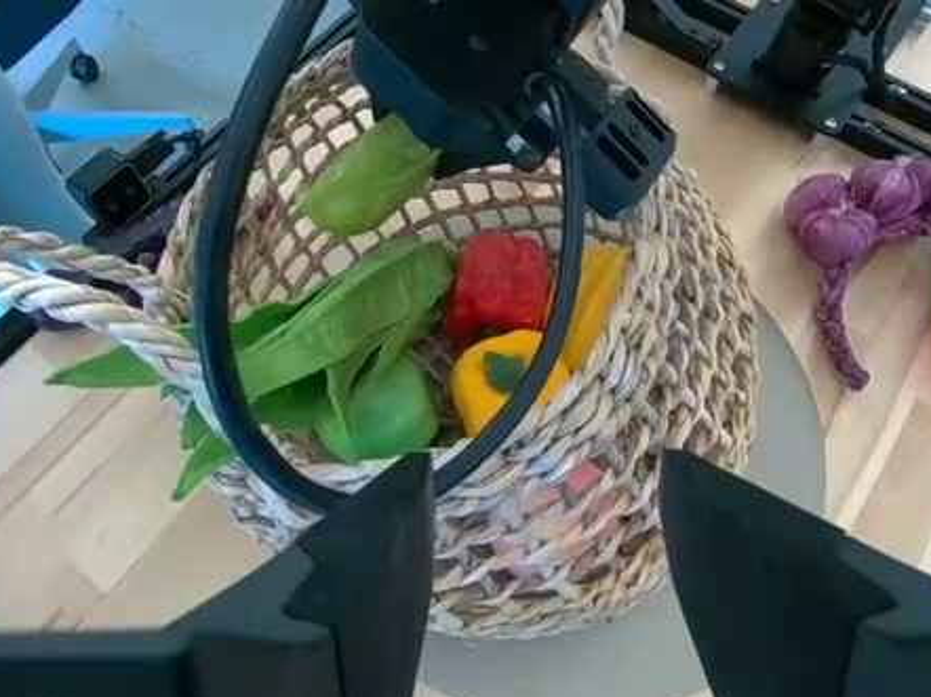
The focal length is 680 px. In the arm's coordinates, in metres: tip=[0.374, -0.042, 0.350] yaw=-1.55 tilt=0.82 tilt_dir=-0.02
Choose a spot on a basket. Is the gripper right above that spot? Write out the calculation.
Basket: at (544, 485)
Going straight down, the gripper lands at: (481, 636)
Error right in the image ~ 0.020 m
Error up in the image ~ 0.048 m
Image right, in the arm's axes = (cos(yaw), sin(yaw)) = (cos(-1.55), sin(-1.55)) = (0.021, -1.000)
Image up, in the arm's axes = (-sin(yaw), cos(yaw)) = (1.000, 0.021)
Move = error right * image right + error up * image up = 0.020 * (0.021, -1.000) + 0.048 * (1.000, 0.021) = (0.048, -0.019) m
Target = tip + move = (0.374, -0.042) + (0.048, -0.019) = (0.422, -0.061) m
Length of the move = sqrt(0.048**2 + (-0.019)**2) = 0.052 m
Lined up (within 0.02 m)? 0.052 >= 0.02, so no
